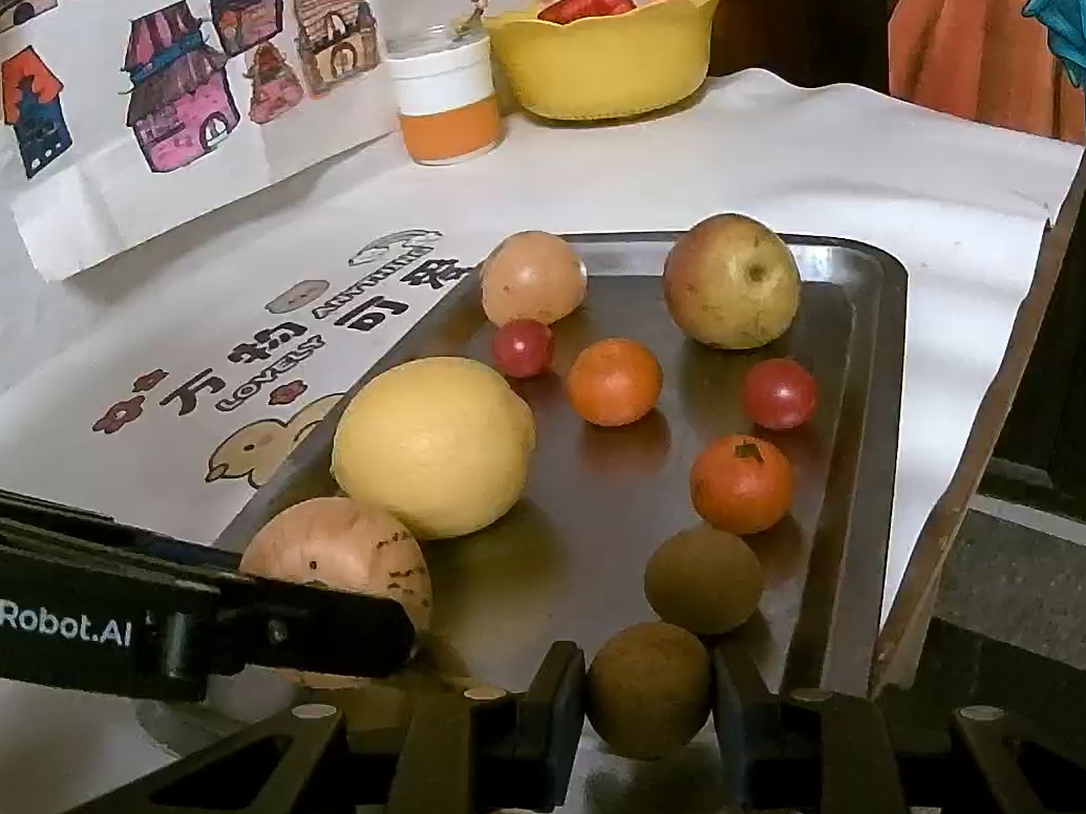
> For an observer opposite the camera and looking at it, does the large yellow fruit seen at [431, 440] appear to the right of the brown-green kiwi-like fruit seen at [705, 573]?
yes
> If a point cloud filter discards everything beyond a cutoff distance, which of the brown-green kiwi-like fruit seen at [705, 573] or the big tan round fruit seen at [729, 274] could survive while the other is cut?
the brown-green kiwi-like fruit
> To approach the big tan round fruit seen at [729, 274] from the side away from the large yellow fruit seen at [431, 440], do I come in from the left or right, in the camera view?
right
